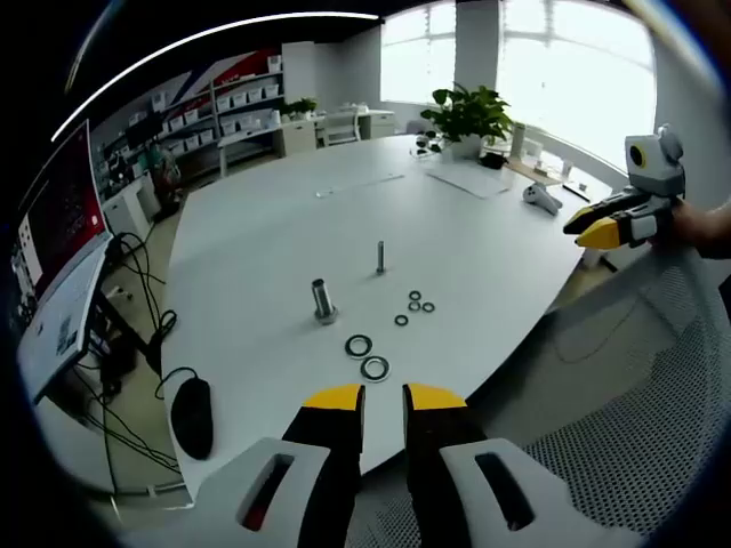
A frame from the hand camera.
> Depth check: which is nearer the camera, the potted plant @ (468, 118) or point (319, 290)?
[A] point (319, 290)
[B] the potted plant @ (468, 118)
A
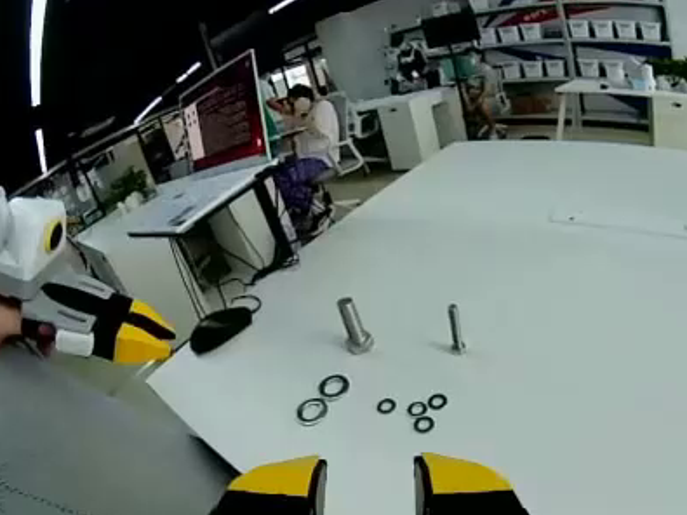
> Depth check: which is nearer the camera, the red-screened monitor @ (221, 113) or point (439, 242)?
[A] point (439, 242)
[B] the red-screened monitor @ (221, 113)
A
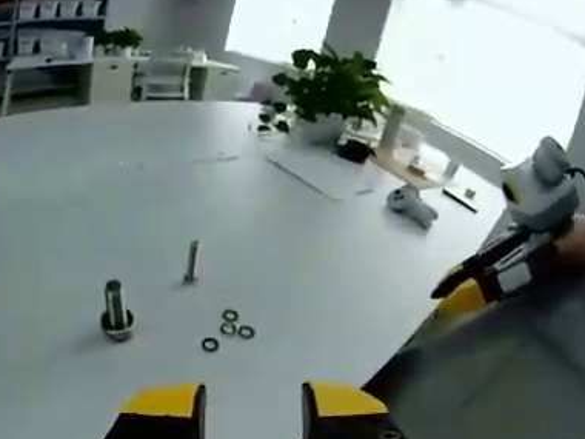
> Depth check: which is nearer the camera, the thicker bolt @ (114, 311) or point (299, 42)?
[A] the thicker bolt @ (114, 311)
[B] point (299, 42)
A
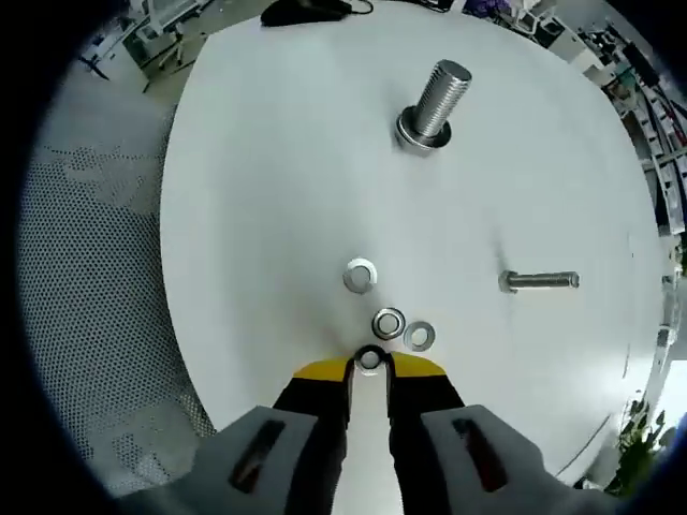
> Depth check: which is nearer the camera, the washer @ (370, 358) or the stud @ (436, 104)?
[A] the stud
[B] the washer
A
